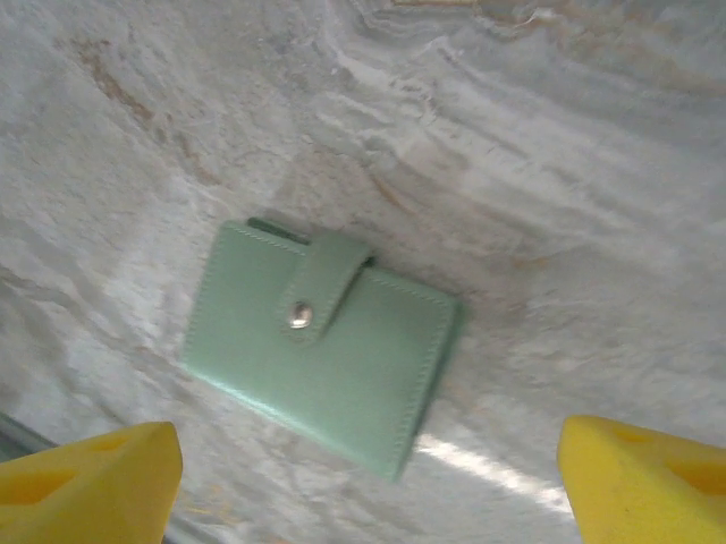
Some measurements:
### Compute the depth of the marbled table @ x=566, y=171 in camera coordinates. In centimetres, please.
Around 16.0 centimetres.

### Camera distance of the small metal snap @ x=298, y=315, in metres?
Around 0.171 metres.

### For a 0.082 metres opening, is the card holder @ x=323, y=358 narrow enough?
No.

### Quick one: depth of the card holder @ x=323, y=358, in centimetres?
Around 17.2 centimetres.

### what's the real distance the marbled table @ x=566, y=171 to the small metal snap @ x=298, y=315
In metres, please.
Around 0.112 metres.

